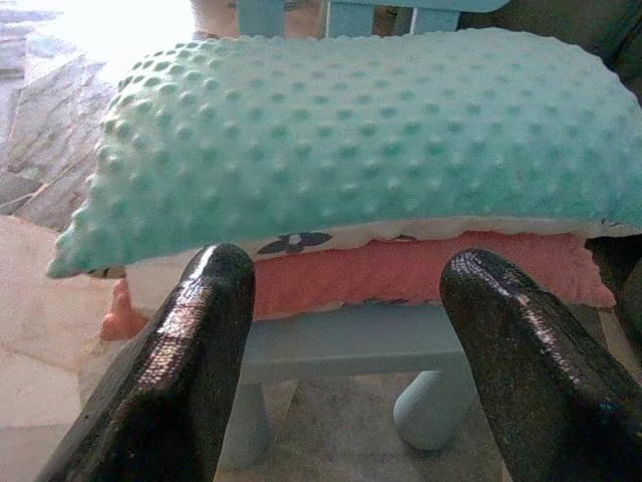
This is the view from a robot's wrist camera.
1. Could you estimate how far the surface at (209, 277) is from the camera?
8.2 cm.
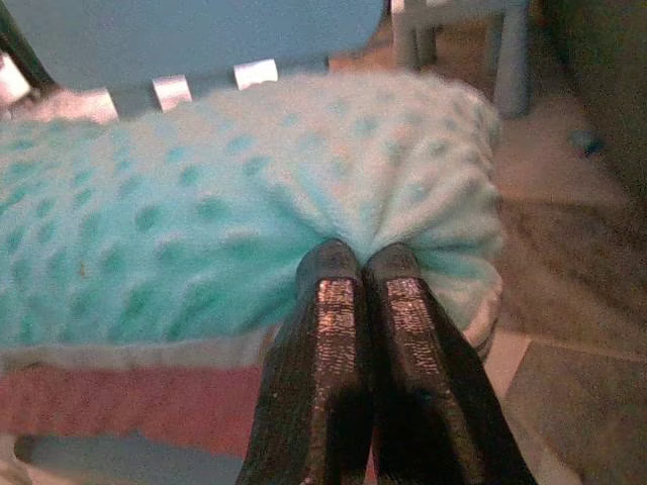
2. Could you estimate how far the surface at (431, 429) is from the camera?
5.8 cm.
